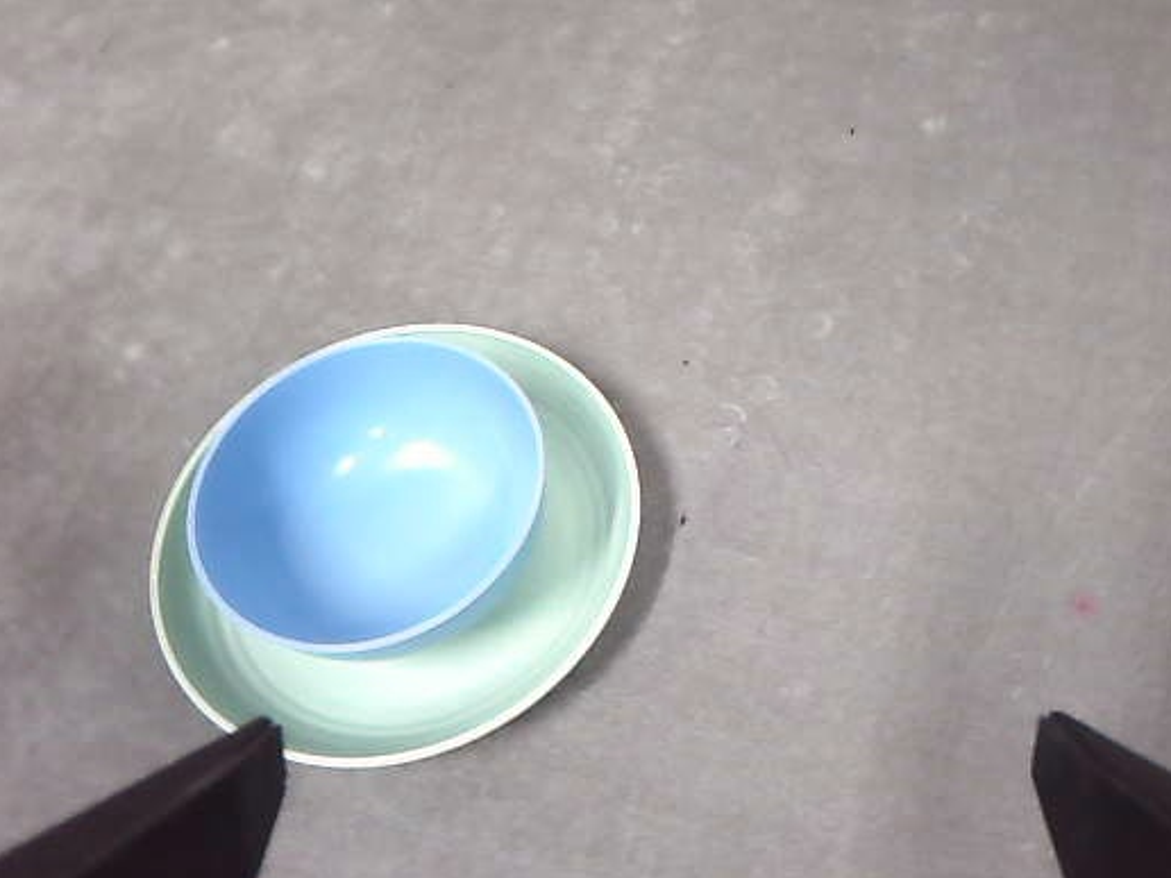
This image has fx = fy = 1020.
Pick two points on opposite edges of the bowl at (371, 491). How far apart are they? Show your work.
Real size ≈ 13.7 cm
Edges: (198, 579), (533, 411)
Size in pixels = √((533 − 198)² + (579 − 411)²) = 375 px
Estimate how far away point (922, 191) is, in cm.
50.3
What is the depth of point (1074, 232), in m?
0.481
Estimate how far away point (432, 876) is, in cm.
36.9
